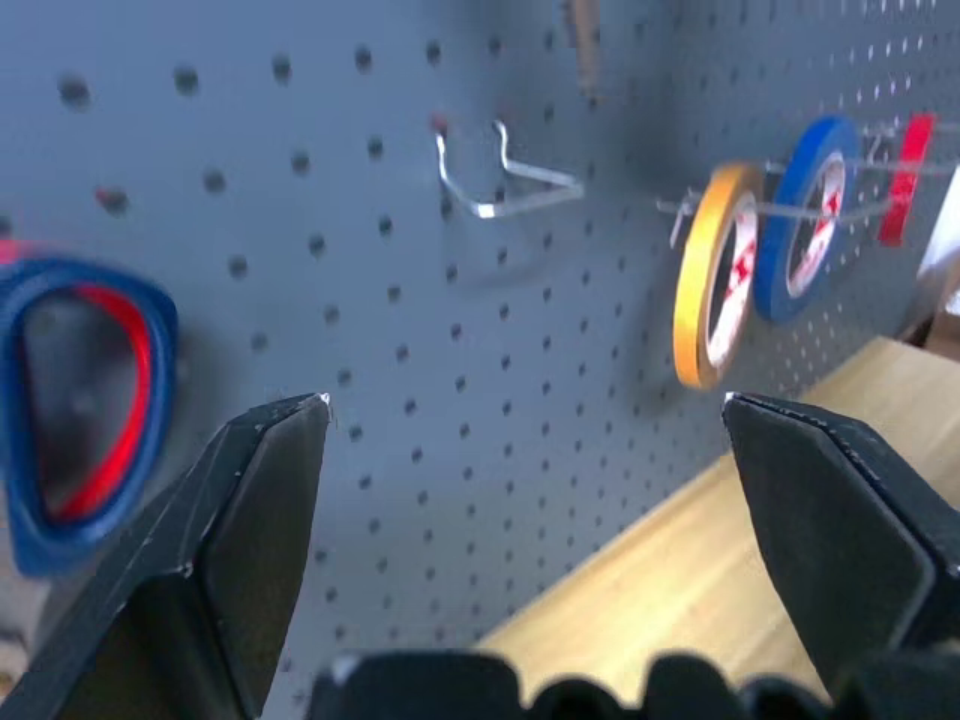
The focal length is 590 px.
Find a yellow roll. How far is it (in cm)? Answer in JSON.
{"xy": [705, 348], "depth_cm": 27.7}
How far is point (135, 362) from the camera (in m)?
0.148
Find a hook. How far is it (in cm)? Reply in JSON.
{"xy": [567, 188], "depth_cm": 23.3}
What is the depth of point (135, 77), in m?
0.136
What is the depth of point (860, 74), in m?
0.345
